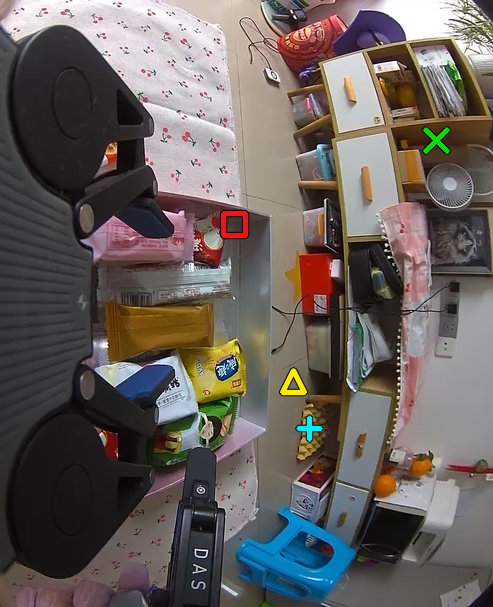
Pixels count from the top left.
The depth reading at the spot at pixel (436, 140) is 0.696 m.
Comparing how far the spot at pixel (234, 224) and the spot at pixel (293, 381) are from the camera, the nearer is the spot at pixel (234, 224).
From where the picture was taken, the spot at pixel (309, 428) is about 1.118 m away.
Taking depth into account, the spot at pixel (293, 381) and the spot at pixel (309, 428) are 0.269 m apart.
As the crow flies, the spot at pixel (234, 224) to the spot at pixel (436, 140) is 0.962 m.
